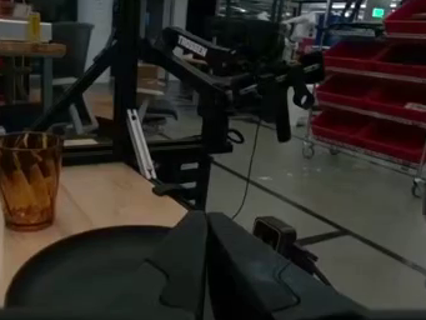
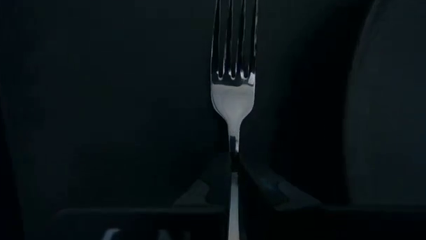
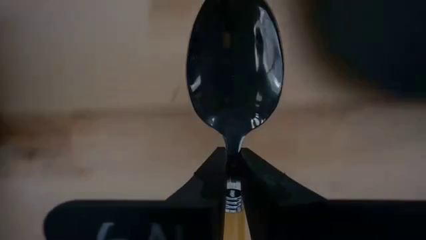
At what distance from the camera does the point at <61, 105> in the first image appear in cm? 73.4
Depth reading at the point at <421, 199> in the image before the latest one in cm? 13.4
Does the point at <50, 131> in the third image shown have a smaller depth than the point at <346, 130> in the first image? yes
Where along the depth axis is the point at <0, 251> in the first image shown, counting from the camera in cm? 44.2
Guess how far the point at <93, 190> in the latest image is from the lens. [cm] 14.8
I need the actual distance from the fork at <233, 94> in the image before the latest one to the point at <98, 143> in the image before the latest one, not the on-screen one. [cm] 6.8
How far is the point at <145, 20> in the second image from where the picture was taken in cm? 10.9
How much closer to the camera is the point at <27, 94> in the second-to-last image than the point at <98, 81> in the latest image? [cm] 4.0
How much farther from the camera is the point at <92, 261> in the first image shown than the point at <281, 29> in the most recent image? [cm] 30.1
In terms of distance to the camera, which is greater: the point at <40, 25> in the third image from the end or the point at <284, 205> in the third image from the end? point at <284, 205> in the third image from the end
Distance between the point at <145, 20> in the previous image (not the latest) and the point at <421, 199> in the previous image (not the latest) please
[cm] 18.8
